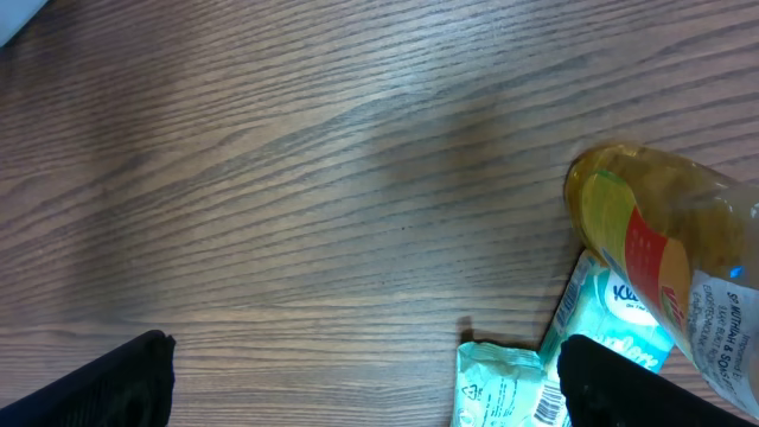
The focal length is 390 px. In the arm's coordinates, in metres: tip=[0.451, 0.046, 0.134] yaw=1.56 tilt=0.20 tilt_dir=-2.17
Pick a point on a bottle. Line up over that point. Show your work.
Bottle: pixel (665, 215)
Spot straight below the gripper: (417, 199)
Error right in the picture ≈ 0.081 m
Error up in the picture ≈ 0.027 m (as if seen from straight overhead; perspective puts the point's pixel below the landing spot)
Picture right, in the arm's axes = (cos(yaw), sin(yaw)) = (cos(1.56), sin(1.56)) = (0.011, 1.000)
Picture up, in the arm's axes = (-sin(yaw), cos(yaw)) = (-1.000, 0.011)
Move = error right × picture right + error up × picture up = 0.081 × (0.011, 1.000) + 0.027 × (-1.000, 0.011) = (-0.026, 0.081) m
New position = tip + move = (0.451, 0.046) + (-0.026, 0.081) = (0.425, 0.127) m
Length of the move = √((-0.026)² + 0.081²) = 0.085 m
Lined up before moving (within 0.02 m)? 0.085 ≥ 0.02, so no
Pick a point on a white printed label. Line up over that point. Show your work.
White printed label: pixel (724, 319)
Spot straight below the gripper: (417, 199)
Error right in the picture ≈ 0.080 m
Error up in the picture ≈ 0.012 m (as if seen from straight overhead; perspective puts the point's pixel below the landing spot)
Picture right, in the arm's axes = (cos(yaw), sin(yaw)) = (cos(1.56), sin(1.56)) = (0.011, 1.000)
Picture up, in the arm's axes = (-sin(yaw), cos(yaw)) = (-1.000, 0.011)
Move = error right × picture right + error up × picture up = 0.080 × (0.011, 1.000) + 0.012 × (-1.000, 0.011) = (-0.011, 0.080) m
New position = tip + move = (0.451, 0.046) + (-0.011, 0.080) = (0.440, 0.126) m
Length of the move = √((-0.011)² + 0.080²) = 0.081 m
Lined up before moving (within 0.02 m)? 0.081 ≥ 0.02, so no
